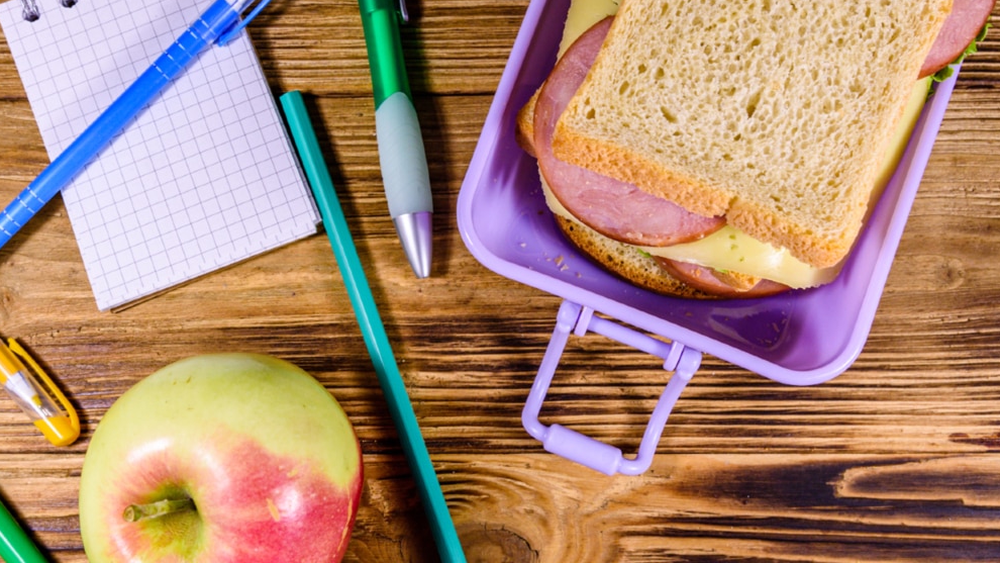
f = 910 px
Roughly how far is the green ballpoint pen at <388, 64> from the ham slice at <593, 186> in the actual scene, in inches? About 3.1 in, straight-line.
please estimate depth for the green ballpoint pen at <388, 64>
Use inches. It's 11.8 in away.
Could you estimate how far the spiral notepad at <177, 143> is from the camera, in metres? It's 0.313 m away.
